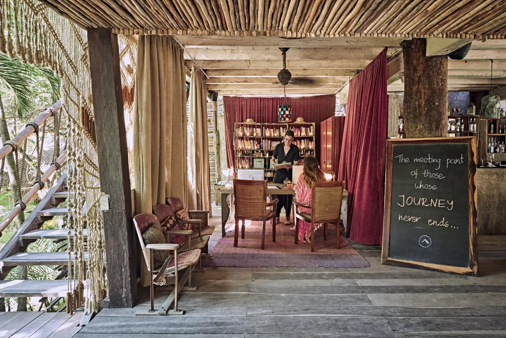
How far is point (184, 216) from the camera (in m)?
3.37
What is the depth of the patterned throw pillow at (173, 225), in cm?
309.8
